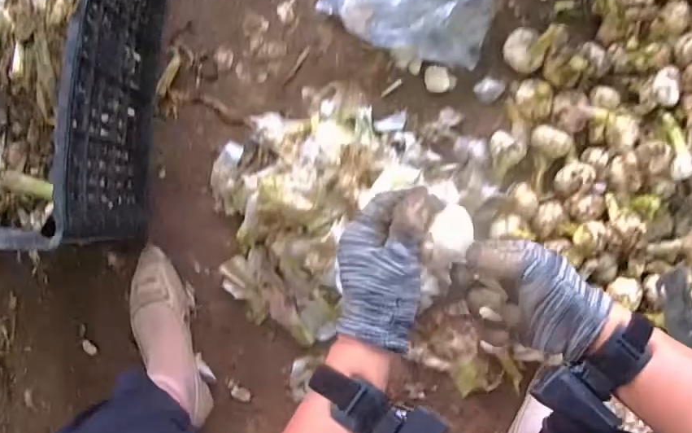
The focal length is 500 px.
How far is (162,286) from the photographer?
583 millimetres

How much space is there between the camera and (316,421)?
0.315 m

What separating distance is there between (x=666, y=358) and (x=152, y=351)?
0.535 m

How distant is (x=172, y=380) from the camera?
0.524m

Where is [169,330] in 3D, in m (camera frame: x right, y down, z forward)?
(-0.218, 0.135, 0.568)

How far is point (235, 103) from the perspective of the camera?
0.639m

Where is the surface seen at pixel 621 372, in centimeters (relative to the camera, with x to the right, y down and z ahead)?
(19.5, 12.2, 31.8)

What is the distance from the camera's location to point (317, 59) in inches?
24.85

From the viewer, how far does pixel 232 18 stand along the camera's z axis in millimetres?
631

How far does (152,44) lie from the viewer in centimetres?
60.3

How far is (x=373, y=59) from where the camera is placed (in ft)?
2.059

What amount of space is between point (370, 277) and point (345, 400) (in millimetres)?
86

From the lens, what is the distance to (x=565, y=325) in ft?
1.091

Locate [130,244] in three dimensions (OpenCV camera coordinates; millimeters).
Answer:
(-286, 41, 614)
